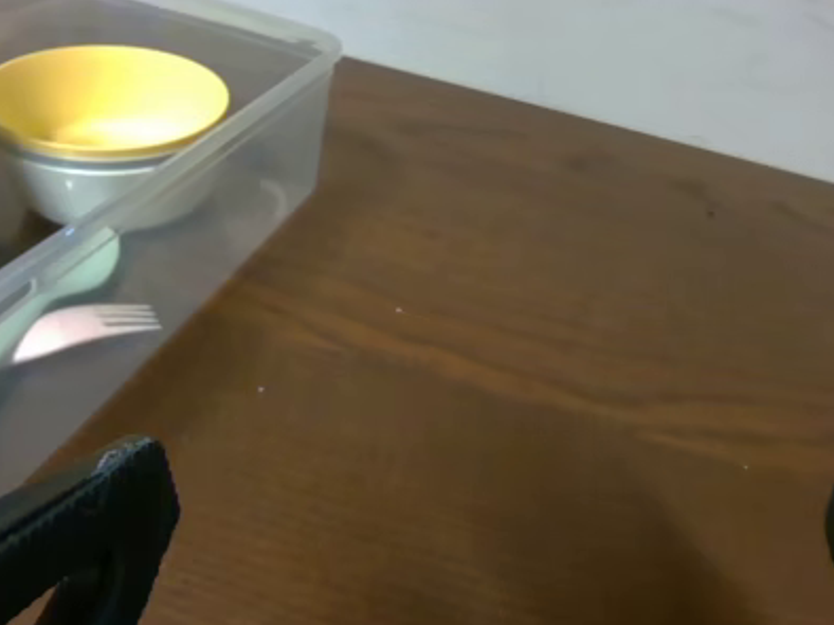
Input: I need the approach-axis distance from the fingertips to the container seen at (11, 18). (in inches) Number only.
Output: 11.9
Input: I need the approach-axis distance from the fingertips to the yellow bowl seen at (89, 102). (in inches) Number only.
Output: 12.3
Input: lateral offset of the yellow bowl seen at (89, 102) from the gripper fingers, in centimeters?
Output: left by 23.0
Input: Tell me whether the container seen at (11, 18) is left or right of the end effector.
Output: left
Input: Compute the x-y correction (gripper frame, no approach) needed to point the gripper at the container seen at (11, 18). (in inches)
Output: left by 10.0, up by 1.4
